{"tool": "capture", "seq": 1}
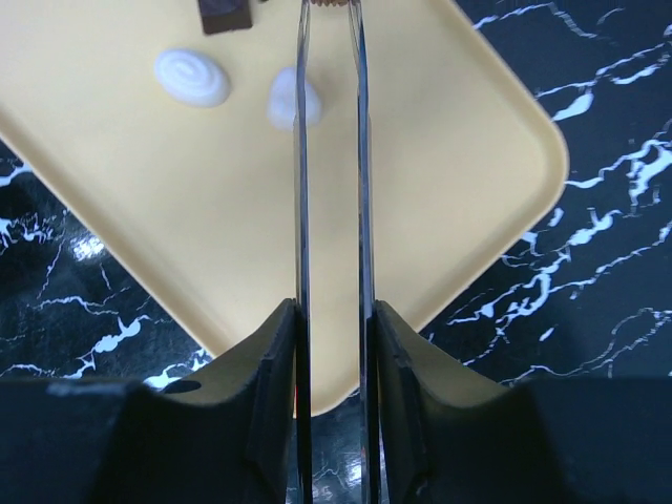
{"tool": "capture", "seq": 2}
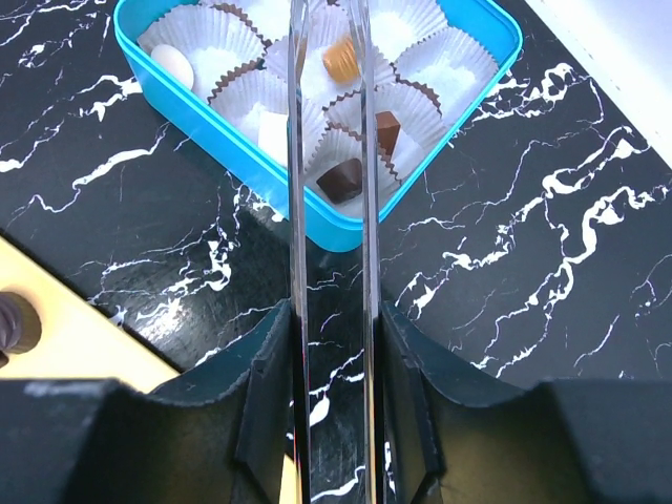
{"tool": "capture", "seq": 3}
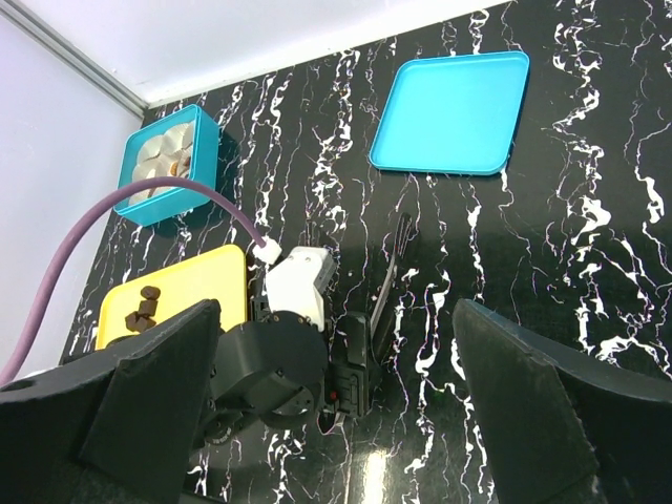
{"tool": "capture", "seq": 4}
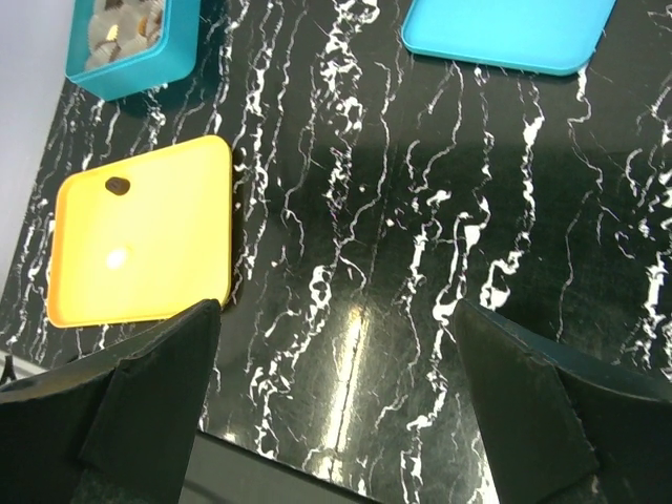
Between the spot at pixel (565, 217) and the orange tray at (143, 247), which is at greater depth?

The orange tray at (143, 247)

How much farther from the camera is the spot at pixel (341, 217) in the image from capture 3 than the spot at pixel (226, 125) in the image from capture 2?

14.4 in

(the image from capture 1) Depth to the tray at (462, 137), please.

Approximately 9.1 in

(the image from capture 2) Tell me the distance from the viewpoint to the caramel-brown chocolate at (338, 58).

Approximately 10.7 in

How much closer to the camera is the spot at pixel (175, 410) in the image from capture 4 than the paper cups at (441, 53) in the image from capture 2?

7.3 in

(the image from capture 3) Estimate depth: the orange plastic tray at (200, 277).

Approximately 25.6 in

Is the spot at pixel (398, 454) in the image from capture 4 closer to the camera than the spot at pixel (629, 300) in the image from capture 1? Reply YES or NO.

NO

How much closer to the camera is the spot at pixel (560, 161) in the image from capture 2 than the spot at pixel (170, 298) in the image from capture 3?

13.8 in

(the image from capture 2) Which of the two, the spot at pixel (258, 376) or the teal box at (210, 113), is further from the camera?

The teal box at (210, 113)

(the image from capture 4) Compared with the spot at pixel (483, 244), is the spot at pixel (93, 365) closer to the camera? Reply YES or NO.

YES

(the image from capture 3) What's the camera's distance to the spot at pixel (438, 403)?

Approximately 17.1 in

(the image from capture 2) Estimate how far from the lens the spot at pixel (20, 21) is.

Approximately 10.4 in

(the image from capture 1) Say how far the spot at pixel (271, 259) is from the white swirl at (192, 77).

Approximately 4.1 in

